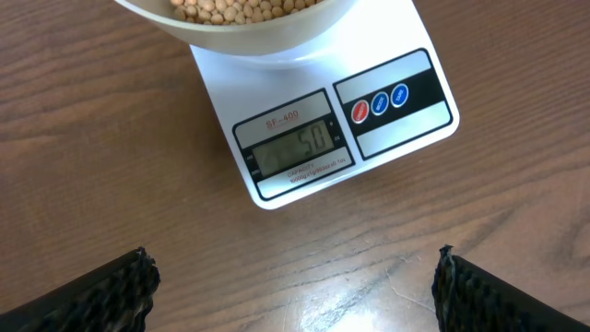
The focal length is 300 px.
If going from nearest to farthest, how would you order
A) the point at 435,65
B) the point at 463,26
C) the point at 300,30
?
1. the point at 300,30
2. the point at 435,65
3. the point at 463,26

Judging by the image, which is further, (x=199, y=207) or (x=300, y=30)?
(x=199, y=207)

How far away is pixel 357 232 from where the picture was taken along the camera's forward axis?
211 millimetres

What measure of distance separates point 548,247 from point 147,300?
24.9cm

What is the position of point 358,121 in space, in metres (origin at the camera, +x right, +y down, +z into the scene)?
(0.040, -0.030, 0.199)

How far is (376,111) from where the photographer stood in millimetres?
199

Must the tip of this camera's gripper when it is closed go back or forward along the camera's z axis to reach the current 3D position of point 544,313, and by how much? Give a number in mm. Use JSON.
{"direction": "back", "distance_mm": 34}

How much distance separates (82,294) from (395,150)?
180 mm

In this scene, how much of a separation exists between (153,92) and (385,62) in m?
0.169

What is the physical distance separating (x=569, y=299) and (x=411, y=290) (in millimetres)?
107

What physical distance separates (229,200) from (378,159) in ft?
0.356

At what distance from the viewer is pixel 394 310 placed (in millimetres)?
206

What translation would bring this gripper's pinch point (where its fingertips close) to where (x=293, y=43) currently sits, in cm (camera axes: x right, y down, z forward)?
(-0.1, -9.7, 6.0)

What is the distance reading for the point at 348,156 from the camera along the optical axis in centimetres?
20.0

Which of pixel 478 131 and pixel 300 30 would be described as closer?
pixel 300 30

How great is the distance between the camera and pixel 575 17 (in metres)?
0.218

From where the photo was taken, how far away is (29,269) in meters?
0.216

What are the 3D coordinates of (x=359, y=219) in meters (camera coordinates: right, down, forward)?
(0.044, 0.037, 0.212)

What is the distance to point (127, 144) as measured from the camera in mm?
221

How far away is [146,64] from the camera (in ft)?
0.741

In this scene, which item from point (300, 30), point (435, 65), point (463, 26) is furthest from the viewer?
point (463, 26)

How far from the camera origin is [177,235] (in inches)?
8.46

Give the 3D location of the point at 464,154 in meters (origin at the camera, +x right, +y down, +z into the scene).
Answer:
(0.119, -0.008, 0.213)

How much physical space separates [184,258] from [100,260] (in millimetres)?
62

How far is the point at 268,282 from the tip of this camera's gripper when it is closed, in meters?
0.126

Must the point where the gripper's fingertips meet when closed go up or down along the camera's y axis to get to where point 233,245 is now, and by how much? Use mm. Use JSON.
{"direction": "down", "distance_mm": 23}

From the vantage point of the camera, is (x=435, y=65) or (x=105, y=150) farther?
(x=105, y=150)
